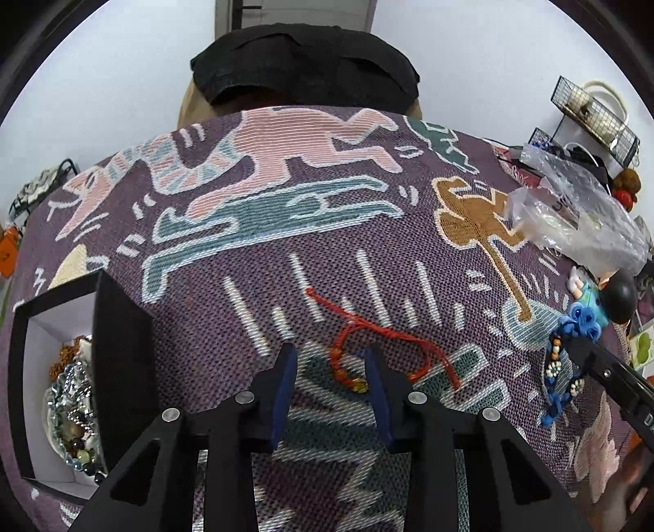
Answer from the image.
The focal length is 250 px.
Checking: how far is the spot at pixel (499, 398) from my camera right now? Answer: approx. 13.5 cm
Checking: how far is the spot at pixel (242, 103) from my camera right now? Answer: approx. 35.2 cm
Checking: how far is the spot at pixel (406, 222) from my camera right now? Answer: approx. 20.8 cm
Checking: how far is the spot at pixel (379, 389) from my camera right now? Answer: approx. 8.8 cm
Checking: how far is the spot at pixel (272, 124) from my camera right now? Answer: approx. 24.3 cm
